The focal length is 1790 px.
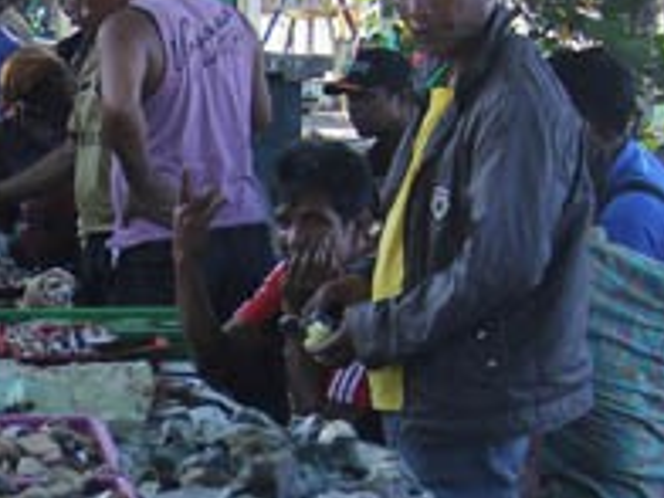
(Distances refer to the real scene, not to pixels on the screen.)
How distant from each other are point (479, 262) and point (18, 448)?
952 mm

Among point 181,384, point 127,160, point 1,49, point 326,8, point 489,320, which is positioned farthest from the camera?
point 326,8

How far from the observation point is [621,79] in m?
4.87

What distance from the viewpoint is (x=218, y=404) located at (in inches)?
159

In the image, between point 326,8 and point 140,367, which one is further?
point 326,8

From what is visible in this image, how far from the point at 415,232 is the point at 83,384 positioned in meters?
0.87

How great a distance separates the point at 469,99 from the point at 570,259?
1.23 ft

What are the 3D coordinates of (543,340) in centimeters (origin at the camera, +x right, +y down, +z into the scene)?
(42, 18, 359)

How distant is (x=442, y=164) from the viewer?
358 centimetres

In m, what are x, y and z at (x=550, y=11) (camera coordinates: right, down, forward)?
(0.66, -0.72, 5.46)

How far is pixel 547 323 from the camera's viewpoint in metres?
3.59

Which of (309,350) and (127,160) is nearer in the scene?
(309,350)

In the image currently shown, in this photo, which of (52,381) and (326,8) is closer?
(52,381)

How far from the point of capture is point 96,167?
5.62 metres

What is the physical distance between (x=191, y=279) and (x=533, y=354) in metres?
1.24

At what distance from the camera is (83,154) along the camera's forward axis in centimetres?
569

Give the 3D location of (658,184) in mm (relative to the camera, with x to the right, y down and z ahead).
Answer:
(869, -171, 4795)

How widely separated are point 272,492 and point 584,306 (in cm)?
97

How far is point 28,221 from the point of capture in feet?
20.7

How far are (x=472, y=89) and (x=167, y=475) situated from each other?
0.96 m

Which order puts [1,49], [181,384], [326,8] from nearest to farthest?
[181,384] < [1,49] < [326,8]

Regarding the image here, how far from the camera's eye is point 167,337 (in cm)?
470

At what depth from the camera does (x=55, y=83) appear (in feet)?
21.4
